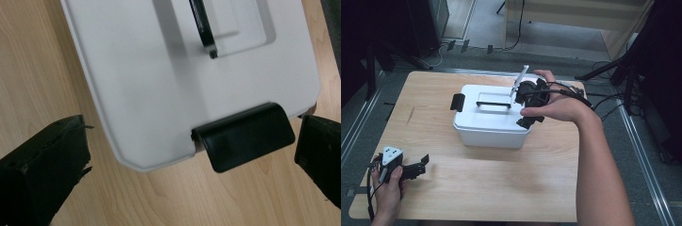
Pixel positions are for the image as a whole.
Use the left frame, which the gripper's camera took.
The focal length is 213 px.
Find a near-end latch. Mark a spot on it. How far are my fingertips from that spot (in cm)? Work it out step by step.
Where the fingertips would meet: at (190, 122), depth ≈ 11.2 cm
Near-end latch: at (243, 136), depth ≈ 14.3 cm
Forward = object depth − fingertip depth = 14.3 − 11.2 = 3.1 cm
Right of the fingertips ≈ 3.8 cm
Down from the fingertips ≈ 1.2 cm
Total distance = √(forward² + right² + down²) = √(3.1² + 3.8² + 1.2²) = 5.0 cm
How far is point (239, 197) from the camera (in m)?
0.317
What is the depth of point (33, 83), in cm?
25.6
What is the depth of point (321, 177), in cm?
7.6
